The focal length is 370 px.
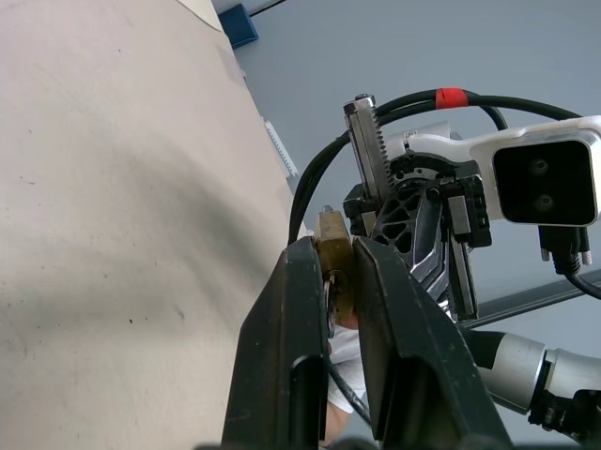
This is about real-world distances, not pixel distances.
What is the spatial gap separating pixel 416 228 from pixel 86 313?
137 millimetres

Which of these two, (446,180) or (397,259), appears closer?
(397,259)

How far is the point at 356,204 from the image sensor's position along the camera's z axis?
176 mm

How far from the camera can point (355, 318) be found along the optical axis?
0.099 metres

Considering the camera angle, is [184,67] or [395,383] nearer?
[395,383]

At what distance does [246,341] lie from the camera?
0.066 metres

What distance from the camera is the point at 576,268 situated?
0.181 metres

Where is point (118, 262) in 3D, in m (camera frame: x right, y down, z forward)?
(-0.089, 0.018, 0.179)

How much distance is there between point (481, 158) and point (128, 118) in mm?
211

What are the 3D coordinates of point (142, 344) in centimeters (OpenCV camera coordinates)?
(-7.5, 5.6, 17.3)

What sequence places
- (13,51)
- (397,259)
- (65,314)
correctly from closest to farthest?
1. (397,259)
2. (65,314)
3. (13,51)

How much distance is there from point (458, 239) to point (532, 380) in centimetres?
23.5

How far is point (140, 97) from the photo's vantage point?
26.7 centimetres

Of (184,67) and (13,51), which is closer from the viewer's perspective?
(13,51)

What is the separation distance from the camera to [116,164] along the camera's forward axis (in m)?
0.208

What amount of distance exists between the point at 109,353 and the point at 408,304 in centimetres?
13.7

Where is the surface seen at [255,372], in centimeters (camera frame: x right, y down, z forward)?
(-0.7, 2.4, 6.0)

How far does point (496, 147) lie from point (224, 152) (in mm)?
296

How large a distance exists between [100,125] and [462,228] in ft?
0.654

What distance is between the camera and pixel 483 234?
16.4cm

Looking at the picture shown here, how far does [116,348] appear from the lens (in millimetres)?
159

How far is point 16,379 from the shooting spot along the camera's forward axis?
11.6 cm

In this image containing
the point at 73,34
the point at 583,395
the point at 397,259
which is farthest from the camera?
the point at 583,395
